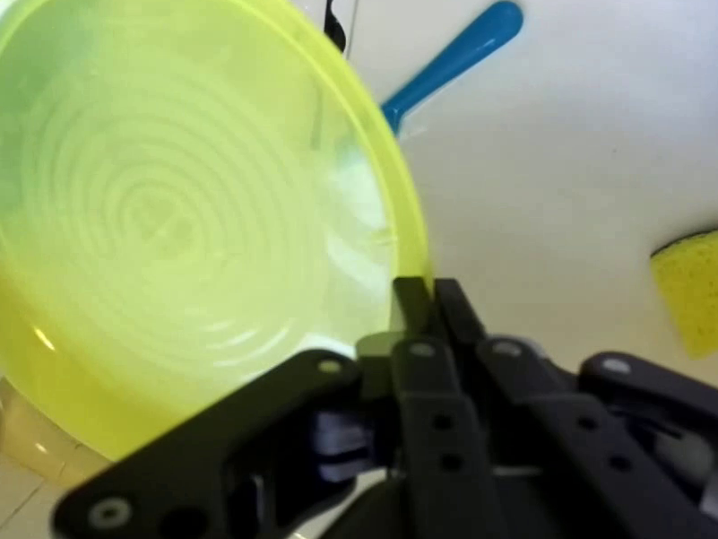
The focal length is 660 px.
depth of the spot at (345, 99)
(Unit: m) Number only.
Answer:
0.145
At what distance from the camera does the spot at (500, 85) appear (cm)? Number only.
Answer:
40.1
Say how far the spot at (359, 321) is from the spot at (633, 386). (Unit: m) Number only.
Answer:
0.082
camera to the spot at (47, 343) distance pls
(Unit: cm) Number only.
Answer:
22.0
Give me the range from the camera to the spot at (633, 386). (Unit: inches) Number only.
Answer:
4.7
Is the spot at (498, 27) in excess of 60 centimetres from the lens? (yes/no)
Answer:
no
